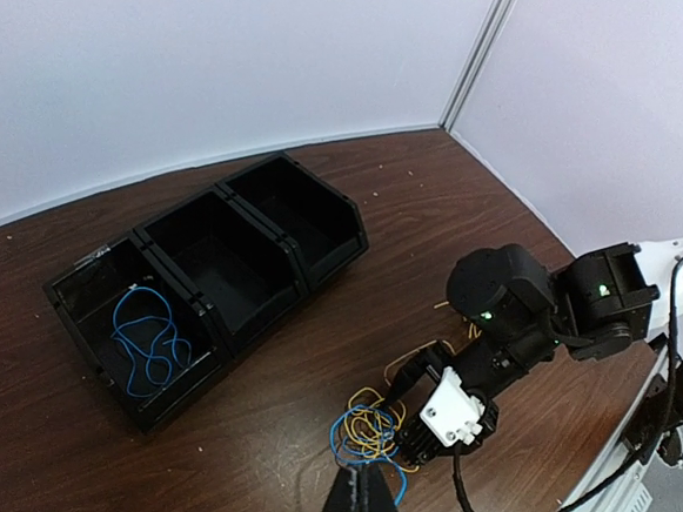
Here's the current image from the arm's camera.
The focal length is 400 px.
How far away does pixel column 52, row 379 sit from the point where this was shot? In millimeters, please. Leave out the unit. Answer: 340
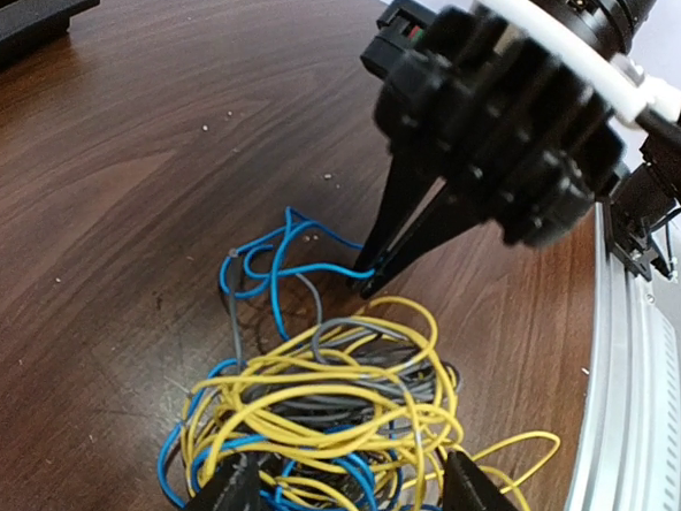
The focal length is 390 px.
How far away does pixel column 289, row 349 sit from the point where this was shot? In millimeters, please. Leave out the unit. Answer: 143
